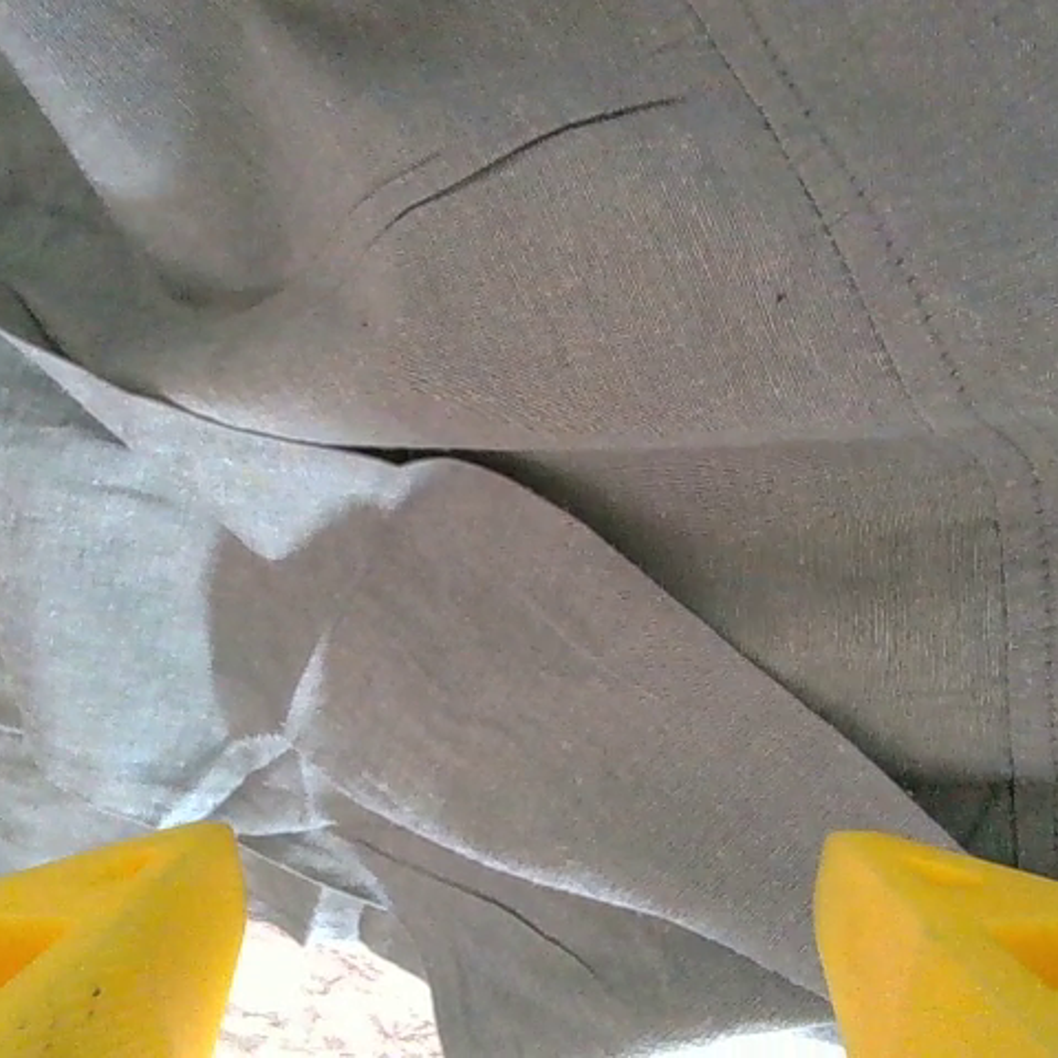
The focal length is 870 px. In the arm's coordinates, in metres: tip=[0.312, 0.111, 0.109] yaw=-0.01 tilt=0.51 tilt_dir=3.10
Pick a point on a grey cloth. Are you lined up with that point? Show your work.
Grey cloth: pixel (596, 419)
Spot straight below the gripper: (768, 556)
Offset right in the image ≈ -0.024 m
Offset up in the image ≈ 0.031 m
Image right, in the arm's axes = (cos(yaw), sin(yaw)) = (cos(-0.01), sin(-0.01)) = (1.000, -0.010)
Image up, in the arm's axes = (-sin(yaw), cos(yaw)) = (0.010, 1.000)
Move = offset right × image right + offset up × image up = -0.024 × (1.000, -0.010) + 0.031 × (0.010, 1.000) = (-0.024, 0.031) m
Target = tip + move = (0.312, 0.111) + (-0.024, 0.031) = (0.288, 0.142) m
Distance to move = √((-0.024)² + 0.031²) = 0.039 m
Lined up (within 0.02 m)? 0.039 ≥ 0.02, so no
